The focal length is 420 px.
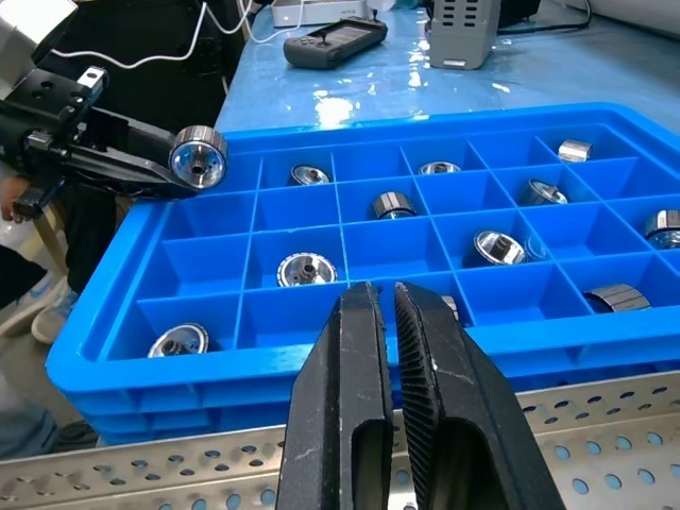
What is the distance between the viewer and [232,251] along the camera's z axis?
26.3 cm

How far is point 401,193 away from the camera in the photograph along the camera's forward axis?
0.286 meters

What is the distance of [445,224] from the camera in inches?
10.32

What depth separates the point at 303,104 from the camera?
21.12 inches

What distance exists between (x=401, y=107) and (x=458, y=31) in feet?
0.635

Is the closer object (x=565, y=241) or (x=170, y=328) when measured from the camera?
(x=170, y=328)

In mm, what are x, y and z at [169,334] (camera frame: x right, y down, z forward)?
(-85, 41, 215)

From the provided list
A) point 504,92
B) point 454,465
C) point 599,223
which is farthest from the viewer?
point 504,92

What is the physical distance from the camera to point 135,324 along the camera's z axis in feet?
0.712

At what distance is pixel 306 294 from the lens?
0.221 m

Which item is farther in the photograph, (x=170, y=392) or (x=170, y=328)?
(x=170, y=328)

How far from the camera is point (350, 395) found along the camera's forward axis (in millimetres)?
63

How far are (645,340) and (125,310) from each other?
0.235 metres

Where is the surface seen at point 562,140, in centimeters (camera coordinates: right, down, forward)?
(18.6, -9.4, 34.0)

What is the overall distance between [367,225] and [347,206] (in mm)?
49

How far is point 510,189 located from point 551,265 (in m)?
0.098

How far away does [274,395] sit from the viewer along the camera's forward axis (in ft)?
0.551

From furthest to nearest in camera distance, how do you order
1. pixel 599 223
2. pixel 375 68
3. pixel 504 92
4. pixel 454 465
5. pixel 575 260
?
pixel 375 68 > pixel 504 92 > pixel 599 223 > pixel 575 260 > pixel 454 465

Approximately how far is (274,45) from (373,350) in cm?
81.1

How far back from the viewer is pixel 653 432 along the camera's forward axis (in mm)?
188

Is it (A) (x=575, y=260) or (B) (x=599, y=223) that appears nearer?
(A) (x=575, y=260)

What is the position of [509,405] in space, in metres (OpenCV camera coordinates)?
(0.028, 0.024, 0.066)

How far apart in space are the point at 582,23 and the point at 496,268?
77.1cm
